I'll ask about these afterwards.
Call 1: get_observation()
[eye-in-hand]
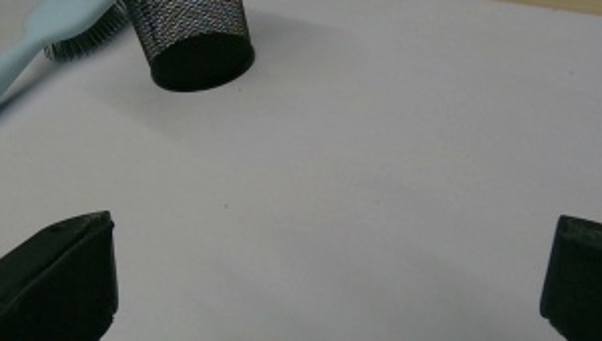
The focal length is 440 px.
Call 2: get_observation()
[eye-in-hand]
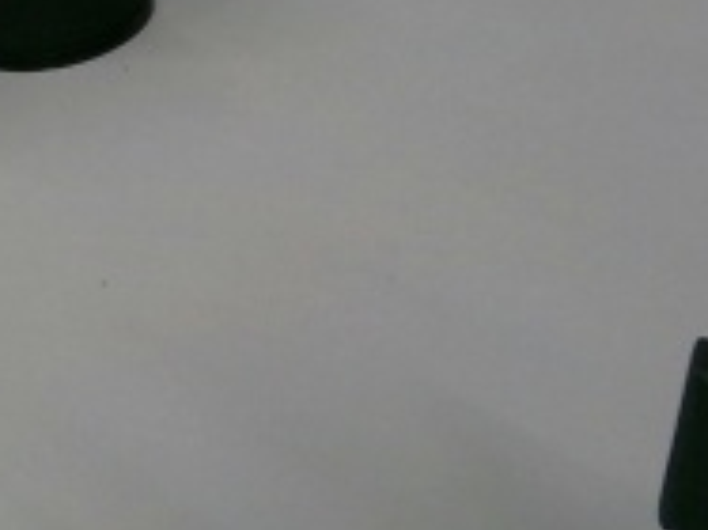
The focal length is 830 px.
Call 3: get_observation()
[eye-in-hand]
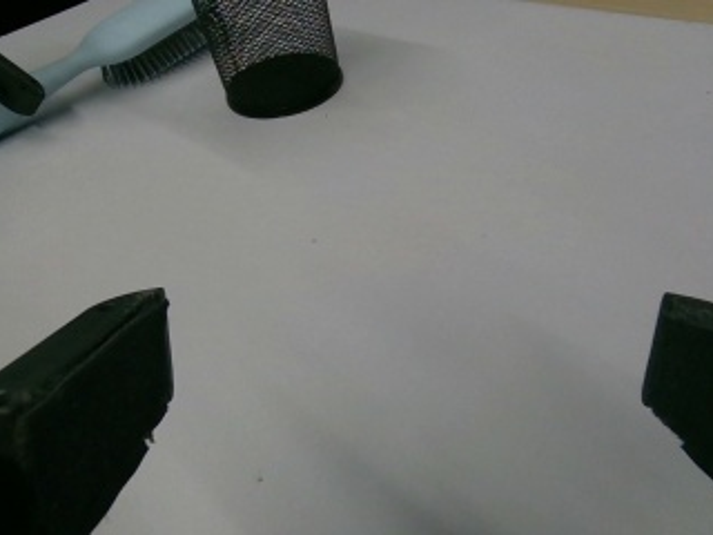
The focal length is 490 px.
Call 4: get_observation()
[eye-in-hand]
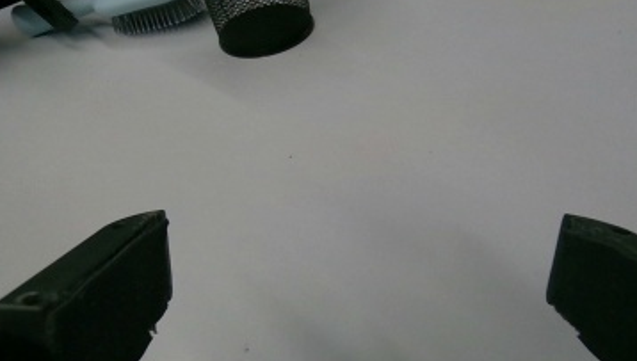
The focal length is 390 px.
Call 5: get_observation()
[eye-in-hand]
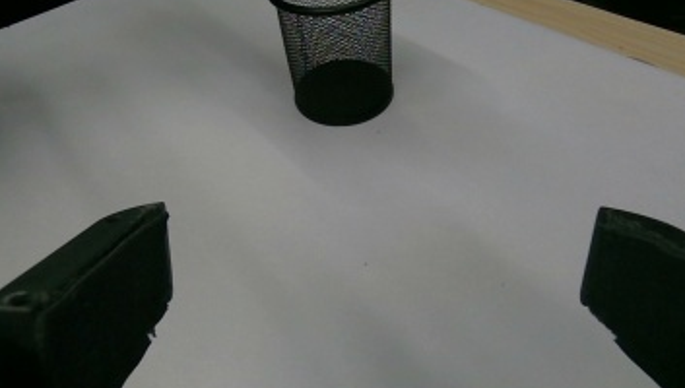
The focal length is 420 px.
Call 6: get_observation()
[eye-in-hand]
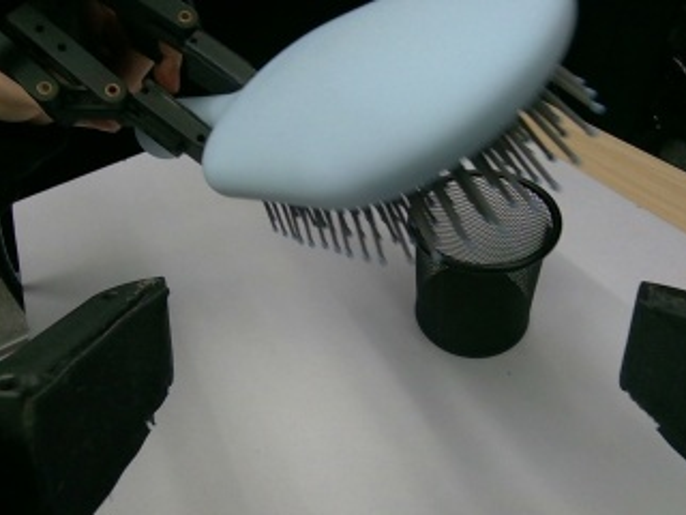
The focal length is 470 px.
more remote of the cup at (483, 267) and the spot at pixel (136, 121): The cup at (483, 267)
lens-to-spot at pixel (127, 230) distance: 47.4cm
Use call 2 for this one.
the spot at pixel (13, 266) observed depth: 22.7cm
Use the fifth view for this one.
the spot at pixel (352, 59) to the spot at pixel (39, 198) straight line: 25.9cm
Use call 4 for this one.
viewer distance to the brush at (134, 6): 36.1cm
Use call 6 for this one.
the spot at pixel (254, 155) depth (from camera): 12.9cm
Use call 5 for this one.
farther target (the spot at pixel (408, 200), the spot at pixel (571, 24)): The spot at pixel (571, 24)
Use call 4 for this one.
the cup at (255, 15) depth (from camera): 29.3cm
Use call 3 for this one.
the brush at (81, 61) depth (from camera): 36.4cm
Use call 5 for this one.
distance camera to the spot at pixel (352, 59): 29.0cm
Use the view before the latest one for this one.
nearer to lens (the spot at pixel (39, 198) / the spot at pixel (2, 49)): The spot at pixel (39, 198)
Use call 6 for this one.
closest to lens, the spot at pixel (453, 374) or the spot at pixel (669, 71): The spot at pixel (453, 374)
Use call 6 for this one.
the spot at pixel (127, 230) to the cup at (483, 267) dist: 36.9cm
